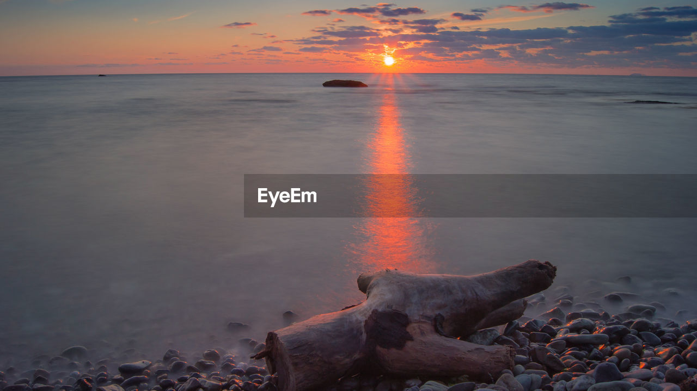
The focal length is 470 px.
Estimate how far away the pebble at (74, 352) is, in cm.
276.8
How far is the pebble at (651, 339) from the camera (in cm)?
274.0
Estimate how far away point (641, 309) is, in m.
3.176
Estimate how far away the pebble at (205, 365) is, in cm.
267.0
